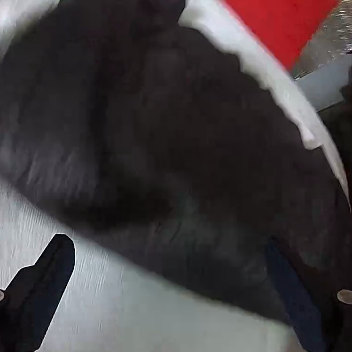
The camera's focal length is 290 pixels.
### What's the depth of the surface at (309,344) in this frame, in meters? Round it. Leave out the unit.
0.07

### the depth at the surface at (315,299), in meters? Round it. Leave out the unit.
0.07

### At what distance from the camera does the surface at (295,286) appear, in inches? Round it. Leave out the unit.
3

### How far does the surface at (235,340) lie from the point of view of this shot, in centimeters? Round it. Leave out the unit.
20

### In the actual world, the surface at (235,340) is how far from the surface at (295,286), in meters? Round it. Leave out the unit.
0.15

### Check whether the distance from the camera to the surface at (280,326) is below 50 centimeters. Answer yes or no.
yes

